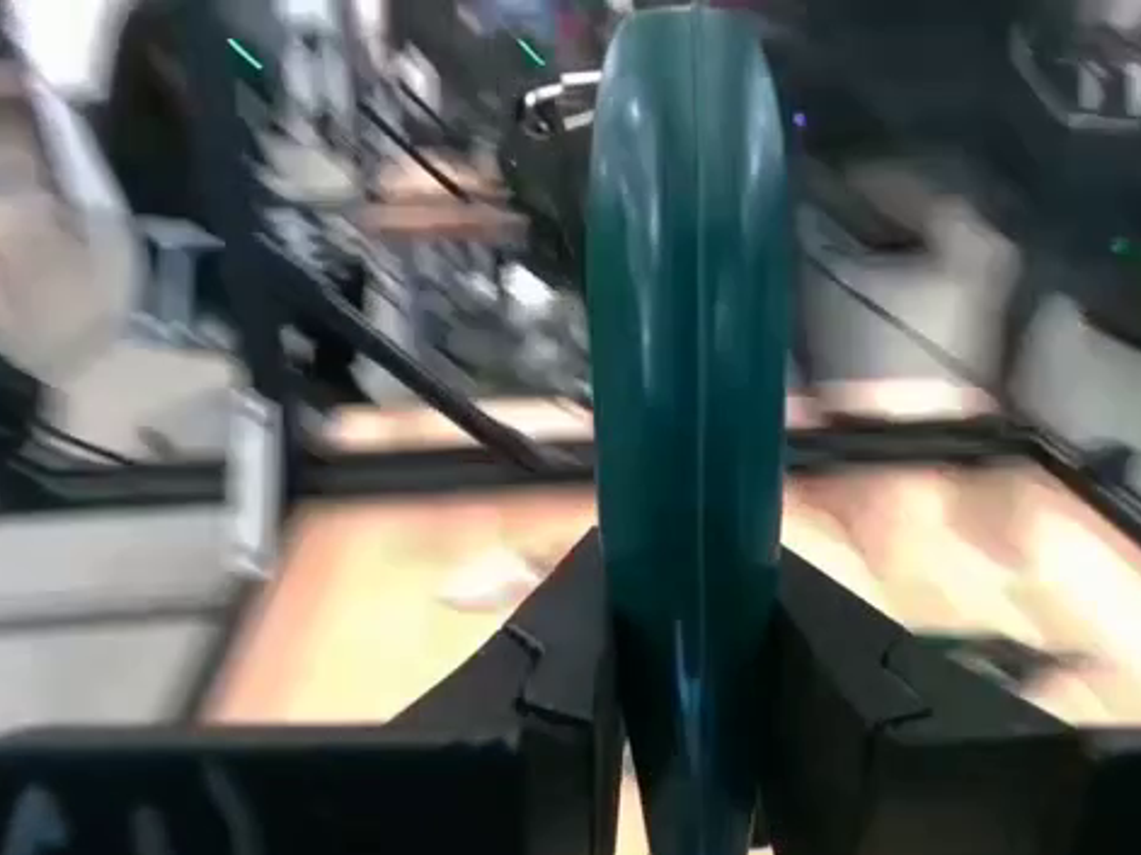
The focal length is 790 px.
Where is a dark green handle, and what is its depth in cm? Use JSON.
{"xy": [691, 245], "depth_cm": 7.5}
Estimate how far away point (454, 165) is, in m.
2.247
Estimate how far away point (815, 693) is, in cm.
7.2
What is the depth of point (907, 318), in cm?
336.3
